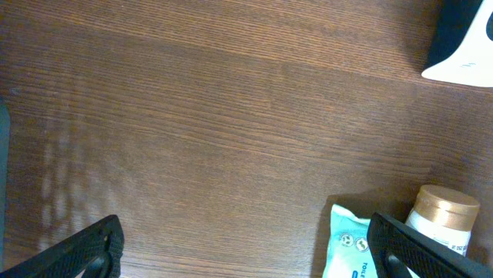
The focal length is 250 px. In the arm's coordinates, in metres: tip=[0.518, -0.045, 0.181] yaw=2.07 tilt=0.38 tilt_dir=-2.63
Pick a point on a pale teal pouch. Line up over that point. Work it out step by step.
Pale teal pouch: at (350, 261)
Where the gripper would land: (247, 155)
Offset right in the image ≈ 0.112 m
Offset up in the image ≈ -0.110 m
Image right, in the arm's axes = (cos(yaw), sin(yaw)) = (cos(2.07), sin(2.07)) = (-0.479, 0.878)
Image up, in the arm's axes = (-sin(yaw), cos(yaw)) = (-0.878, -0.479)
Move = offset right × image right + offset up × image up = 0.112 × (-0.479, 0.878) + (-0.110) × (-0.878, -0.479) = (0.043, 0.151) m
New position = tip + move = (0.518, -0.045) + (0.043, 0.151) = (0.561, 0.106) m
Length of the move = √(0.043² + 0.151²) = 0.157 m
Lined up to begin with (within 0.02 m)? 0.157 ≥ 0.02, so no
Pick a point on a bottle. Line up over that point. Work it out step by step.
Bottle: at (444, 212)
Where the gripper would land: (247, 155)
Offset right in the image ≈ 0.193 m
Offset up in the image ≈ -0.048 m
Image right, in the arm's axes = (cos(yaw), sin(yaw)) = (cos(2.07), sin(2.07)) = (-0.479, 0.878)
Image up, in the arm's axes = (-sin(yaw), cos(yaw)) = (-0.878, -0.479)
Move = offset right × image right + offset up × image up = 0.193 × (-0.479, 0.878) + (-0.048) × (-0.878, -0.479) = (-0.050, 0.192) m
New position = tip + move = (0.518, -0.045) + (-0.050, 0.192) = (0.468, 0.147) m
Length of the move = √((-0.050)² + 0.192²) = 0.198 m
Lined up to begin with (within 0.02 m)? 0.198 ≥ 0.02, so no
